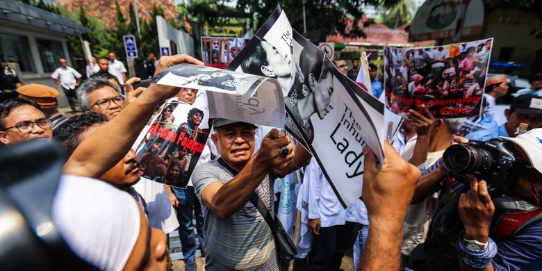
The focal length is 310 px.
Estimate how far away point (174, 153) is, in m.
0.86
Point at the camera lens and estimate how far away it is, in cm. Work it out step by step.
Position in the image: (466, 159)
Opposite edges: (442, 158), (491, 161)
Apparent size = sqrt((491 - 442)**2 + (161 - 158)**2) = 49 px
Actual size ~ 10.5 cm
Distance = focal length * actual size / apparent size = 310 * 10.5 / 49 = 66.4 cm
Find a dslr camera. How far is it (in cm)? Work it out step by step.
Position in the image: (483, 163)
Opposite edges: (442, 156), (518, 168)
Apparent size = sqrt((518 - 442)**2 + (168 - 156)**2) = 77 px
Actual size ~ 16.5 cm
Distance = focal length * actual size / apparent size = 310 * 16.5 / 77 = 66.4 cm
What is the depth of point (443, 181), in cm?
85.3
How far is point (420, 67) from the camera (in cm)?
84.4
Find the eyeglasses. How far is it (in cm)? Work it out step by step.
Position in the image: (108, 101)
Opposite edges: (90, 105), (124, 99)
Apparent size = sqrt((124 - 90)**2 + (105 - 99)**2) = 35 px
Actual size ~ 13.1 cm
Distance = focal length * actual size / apparent size = 310 * 13.1 / 35 = 116.0 cm
